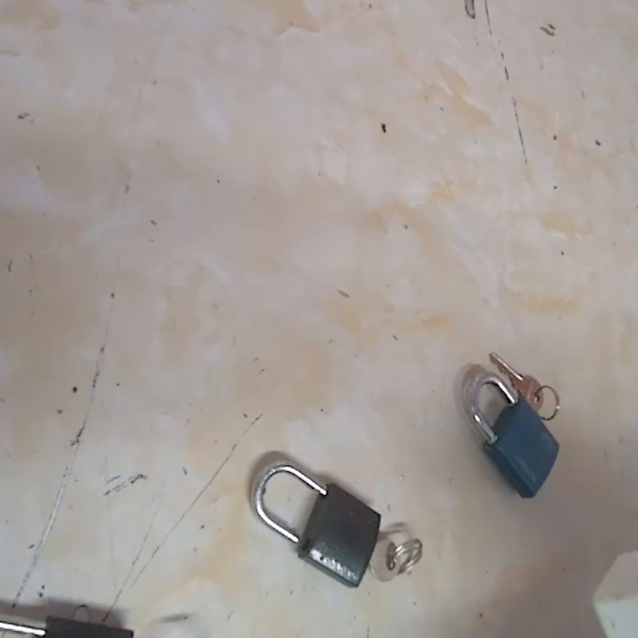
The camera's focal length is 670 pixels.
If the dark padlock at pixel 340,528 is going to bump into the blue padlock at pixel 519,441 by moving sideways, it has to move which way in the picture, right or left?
right

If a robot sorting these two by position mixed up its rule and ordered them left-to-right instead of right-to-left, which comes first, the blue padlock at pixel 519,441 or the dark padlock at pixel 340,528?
the dark padlock

